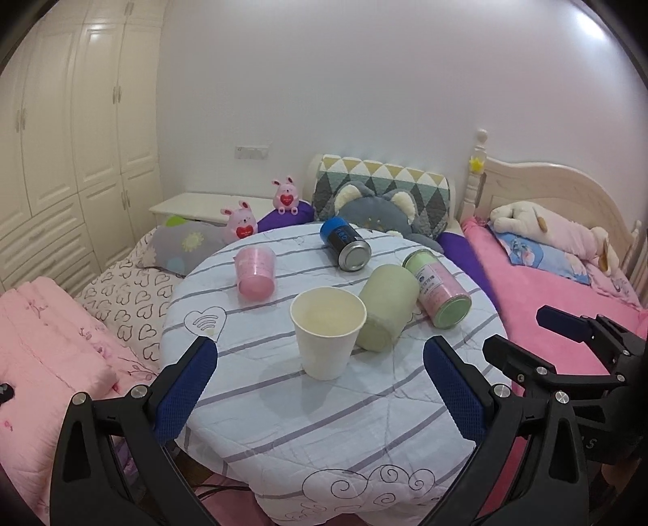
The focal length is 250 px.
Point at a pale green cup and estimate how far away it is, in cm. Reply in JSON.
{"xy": [390, 293], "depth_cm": 29.5}
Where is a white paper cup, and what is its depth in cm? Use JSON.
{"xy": [329, 317], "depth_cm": 26.3}
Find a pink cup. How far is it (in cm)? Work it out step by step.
Pixel: (255, 261)
Edges: (255, 245), (255, 300)
Apparent size = 300 - 245 = 55 px
True size ≈ 8.4 cm
Depth = focal length × true size / apparent size = 250 × 8.4 / 55 = 38.2 cm
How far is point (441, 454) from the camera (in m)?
0.170
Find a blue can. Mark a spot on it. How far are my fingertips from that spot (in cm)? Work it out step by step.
Where the fingertips would meet: pixel (317, 331), depth ≈ 13.1 cm
Blue can: pixel (352, 253), depth ≈ 42.5 cm
Ahead = object depth - fingertip depth = 42.5 - 13.1 = 29.4 cm
Right of the fingertips ≈ 5.8 cm
Down from the fingertips ≈ -5.8 cm
Distance = √(ahead² + right² + down²) = √(29.4² + 5.8² + (-5.8)²) = 30.5 cm
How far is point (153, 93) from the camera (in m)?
1.285
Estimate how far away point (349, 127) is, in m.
1.161
